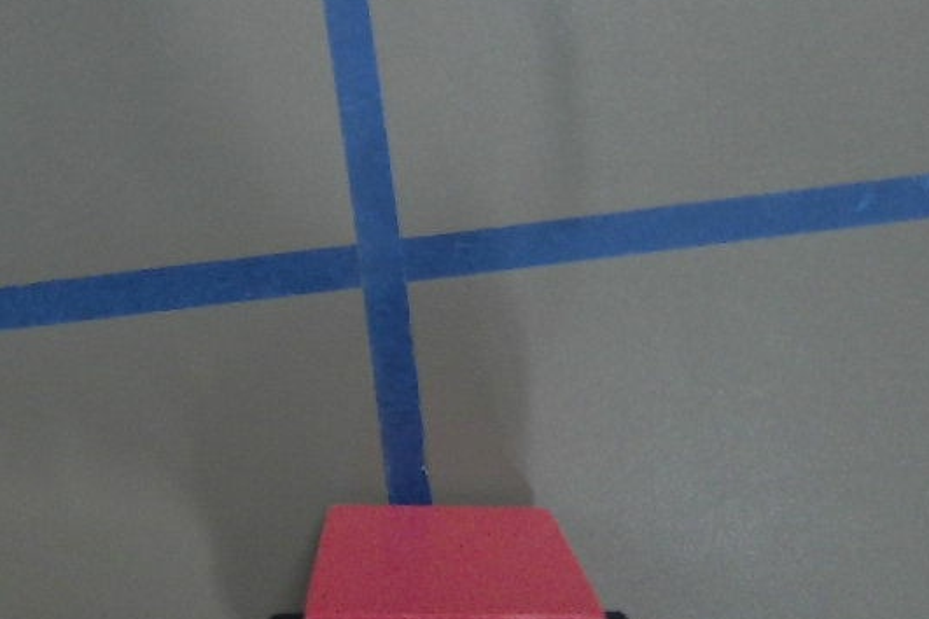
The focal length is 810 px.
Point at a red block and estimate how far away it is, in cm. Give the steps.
Position in the image: (399, 569)
Edge pixels: (314, 568), (579, 568)
Apparent span = 579 - 314 = 265 px
Actual span ≈ 5.1 cm
Distance from the camera = focal length · actual span / apparent span = 810 · 5.1 / 265 = 15.6 cm
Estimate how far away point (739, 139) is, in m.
0.185
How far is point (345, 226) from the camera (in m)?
0.187
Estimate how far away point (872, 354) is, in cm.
18.7
